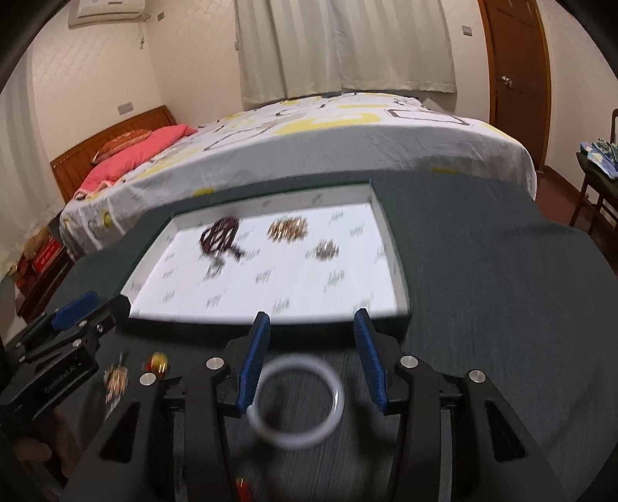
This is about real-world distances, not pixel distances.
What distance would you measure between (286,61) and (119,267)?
172.2 cm

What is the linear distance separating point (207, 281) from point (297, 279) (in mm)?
109

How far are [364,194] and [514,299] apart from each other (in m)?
0.225

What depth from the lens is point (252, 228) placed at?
0.314 meters

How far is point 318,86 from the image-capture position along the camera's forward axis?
1380 millimetres

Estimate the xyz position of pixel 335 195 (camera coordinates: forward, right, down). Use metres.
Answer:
(0.309, 0.031, -0.084)

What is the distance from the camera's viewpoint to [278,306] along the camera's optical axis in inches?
8.24

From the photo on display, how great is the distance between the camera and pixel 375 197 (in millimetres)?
273

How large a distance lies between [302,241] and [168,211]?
16.51 inches

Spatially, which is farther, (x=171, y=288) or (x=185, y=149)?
(x=185, y=149)

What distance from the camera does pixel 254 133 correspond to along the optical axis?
0.596 meters

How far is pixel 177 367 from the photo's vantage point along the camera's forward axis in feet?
0.569

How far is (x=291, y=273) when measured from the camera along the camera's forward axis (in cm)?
23.8

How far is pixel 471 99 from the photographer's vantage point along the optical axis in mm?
1239

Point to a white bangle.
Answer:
(296, 402)

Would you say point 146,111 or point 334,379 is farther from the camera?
point 146,111

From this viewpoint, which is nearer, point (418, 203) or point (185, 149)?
point (418, 203)

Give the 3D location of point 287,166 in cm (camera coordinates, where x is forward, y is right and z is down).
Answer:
(47.8, -5.3, -19.7)
